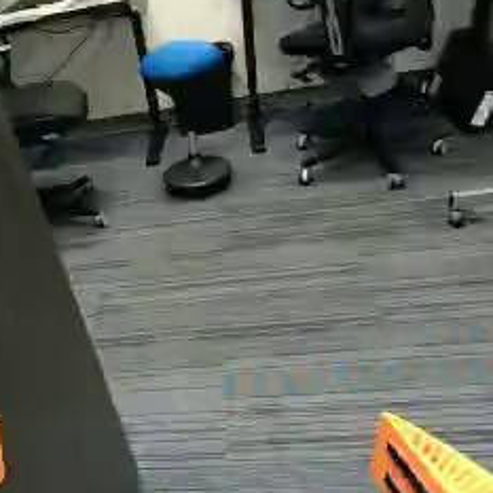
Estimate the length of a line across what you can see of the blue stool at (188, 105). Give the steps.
Real size: about 59.4 cm
Opposite edges: (188, 41), (188, 195)
Size in pixels = 195 - 41 = 154 px
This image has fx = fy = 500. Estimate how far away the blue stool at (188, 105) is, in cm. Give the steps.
Distance = focal length * real size / size in pixels = 500 * 59.4 / 154 = 192.9 cm
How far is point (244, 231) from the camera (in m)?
1.966
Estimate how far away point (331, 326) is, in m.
1.485
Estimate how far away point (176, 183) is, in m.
2.235
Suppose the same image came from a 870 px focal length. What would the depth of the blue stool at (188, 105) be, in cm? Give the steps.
Distance = focal length * real size / size in pixels = 870 * 59.4 / 154 = 335.6 cm
